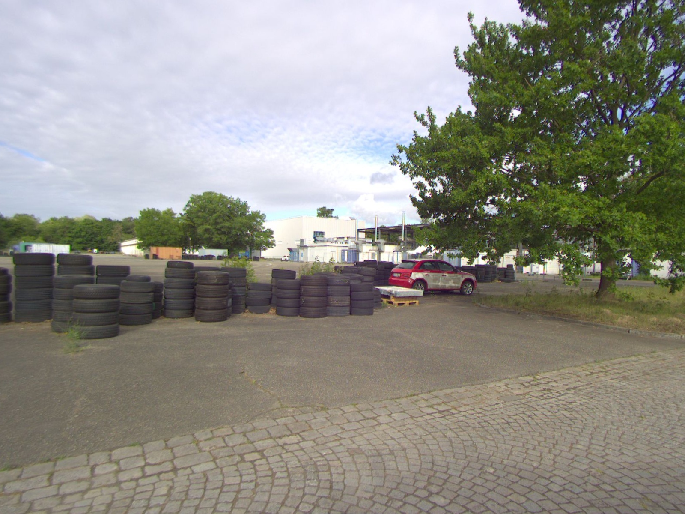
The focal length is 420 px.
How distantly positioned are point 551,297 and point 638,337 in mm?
4970

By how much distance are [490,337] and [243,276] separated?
6.20 m

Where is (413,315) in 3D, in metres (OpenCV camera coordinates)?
(1.72, 1.37, 10.15)

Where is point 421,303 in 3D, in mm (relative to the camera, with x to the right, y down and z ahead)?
(2422, 1386, 12969)

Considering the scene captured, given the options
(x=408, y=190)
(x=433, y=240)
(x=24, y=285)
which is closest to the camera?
(x=24, y=285)

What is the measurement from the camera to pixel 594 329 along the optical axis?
9177 mm

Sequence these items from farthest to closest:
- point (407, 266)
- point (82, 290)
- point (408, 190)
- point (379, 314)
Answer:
point (407, 266) > point (408, 190) > point (379, 314) > point (82, 290)

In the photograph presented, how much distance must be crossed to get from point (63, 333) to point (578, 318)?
36.9ft

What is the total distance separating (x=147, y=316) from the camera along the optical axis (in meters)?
8.36

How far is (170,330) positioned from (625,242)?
936cm

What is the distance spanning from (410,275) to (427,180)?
177 inches

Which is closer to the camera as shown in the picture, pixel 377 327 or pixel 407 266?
pixel 377 327

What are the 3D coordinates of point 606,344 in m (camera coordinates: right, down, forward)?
(4.68, 1.49, 7.42)

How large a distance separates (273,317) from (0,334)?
15.3 feet

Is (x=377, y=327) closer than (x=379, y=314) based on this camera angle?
Yes

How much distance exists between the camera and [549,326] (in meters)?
9.34

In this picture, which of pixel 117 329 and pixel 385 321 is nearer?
pixel 117 329

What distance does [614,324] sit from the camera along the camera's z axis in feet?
32.9

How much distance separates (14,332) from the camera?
6.85 metres

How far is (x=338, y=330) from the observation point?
8100 mm

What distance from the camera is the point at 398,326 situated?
28.3ft

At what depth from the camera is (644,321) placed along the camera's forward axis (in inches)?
388

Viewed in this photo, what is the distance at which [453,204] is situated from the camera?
13744mm
